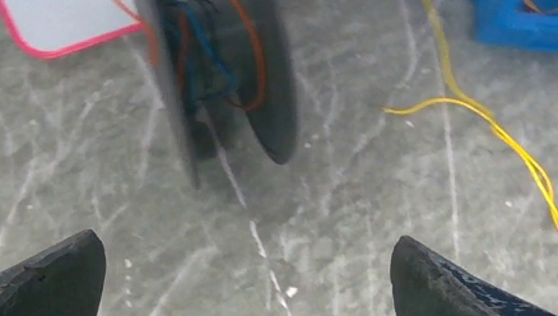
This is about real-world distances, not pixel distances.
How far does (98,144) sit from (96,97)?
0.136ft

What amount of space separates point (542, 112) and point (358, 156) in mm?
178

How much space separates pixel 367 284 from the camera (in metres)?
0.438

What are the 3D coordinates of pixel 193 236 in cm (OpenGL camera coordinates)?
(-6.8, -6.2, -43.3)

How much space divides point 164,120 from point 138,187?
6.1 cm

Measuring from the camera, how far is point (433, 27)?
0.515 metres

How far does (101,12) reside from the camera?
443 mm

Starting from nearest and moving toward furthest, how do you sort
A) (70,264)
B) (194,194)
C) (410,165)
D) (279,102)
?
(70,264), (279,102), (194,194), (410,165)

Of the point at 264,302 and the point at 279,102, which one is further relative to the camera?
the point at 264,302

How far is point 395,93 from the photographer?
490mm

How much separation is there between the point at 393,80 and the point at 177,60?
0.747ft

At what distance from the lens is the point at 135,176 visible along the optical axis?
1.449 ft

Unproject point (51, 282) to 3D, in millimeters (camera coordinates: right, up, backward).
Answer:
(-47, -26, -111)

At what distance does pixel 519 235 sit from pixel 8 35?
465mm

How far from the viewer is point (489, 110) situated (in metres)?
0.496

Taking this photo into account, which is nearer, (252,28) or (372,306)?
(252,28)

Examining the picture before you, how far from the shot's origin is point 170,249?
0.428m

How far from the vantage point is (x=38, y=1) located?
426 mm

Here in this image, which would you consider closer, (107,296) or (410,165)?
(107,296)

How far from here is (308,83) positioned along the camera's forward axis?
48.4 centimetres

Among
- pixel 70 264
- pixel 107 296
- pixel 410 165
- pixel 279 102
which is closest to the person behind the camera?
pixel 70 264

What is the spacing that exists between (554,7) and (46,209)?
1.613 ft

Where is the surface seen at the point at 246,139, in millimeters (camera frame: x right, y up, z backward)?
(-28, 15, -461)
